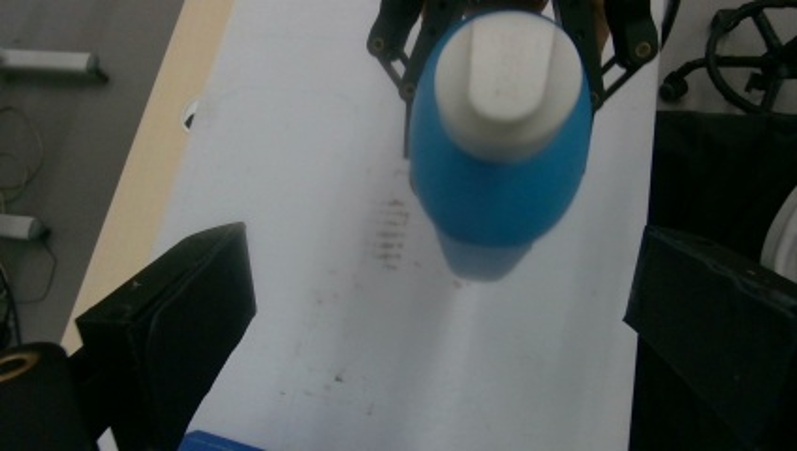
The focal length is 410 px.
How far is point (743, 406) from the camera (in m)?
0.07
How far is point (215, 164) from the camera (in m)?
0.47
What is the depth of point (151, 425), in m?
0.06
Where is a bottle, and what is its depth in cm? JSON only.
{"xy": [502, 108], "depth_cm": 8.5}
